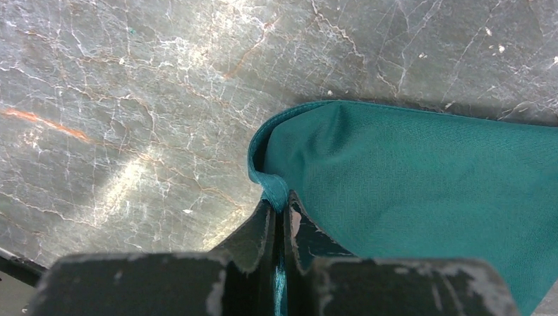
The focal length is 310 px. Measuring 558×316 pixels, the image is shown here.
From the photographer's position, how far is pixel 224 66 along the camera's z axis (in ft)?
0.532

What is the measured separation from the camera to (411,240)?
0.661 feet

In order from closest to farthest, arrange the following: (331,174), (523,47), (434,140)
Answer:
(523,47) → (434,140) → (331,174)

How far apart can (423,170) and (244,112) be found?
4.26 inches

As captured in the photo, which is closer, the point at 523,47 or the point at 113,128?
the point at 523,47

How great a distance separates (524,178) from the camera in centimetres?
16.5

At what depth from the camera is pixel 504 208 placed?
6.95 inches

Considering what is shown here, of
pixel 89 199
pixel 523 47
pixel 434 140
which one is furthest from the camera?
pixel 89 199

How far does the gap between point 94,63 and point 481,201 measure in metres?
0.238

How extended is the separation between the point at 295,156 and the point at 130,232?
0.152 m

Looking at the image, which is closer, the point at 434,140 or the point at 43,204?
the point at 434,140

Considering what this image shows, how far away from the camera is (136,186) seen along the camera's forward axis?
21.4 cm

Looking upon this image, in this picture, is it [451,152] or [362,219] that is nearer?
[451,152]

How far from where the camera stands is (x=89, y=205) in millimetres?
231

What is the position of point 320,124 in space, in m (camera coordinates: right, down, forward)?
(0.023, -0.018, 0.167)

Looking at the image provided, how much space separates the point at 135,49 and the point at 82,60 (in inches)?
1.36

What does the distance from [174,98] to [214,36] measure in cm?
4.4

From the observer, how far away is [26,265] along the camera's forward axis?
28.2cm

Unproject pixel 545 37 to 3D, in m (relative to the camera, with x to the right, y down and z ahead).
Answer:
(0.120, -0.054, 0.134)

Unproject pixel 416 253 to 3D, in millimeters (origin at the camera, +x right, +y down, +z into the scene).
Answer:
(95, 66, 207)

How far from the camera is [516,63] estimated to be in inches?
5.54

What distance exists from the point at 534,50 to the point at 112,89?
219 mm

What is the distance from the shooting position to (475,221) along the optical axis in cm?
18.5
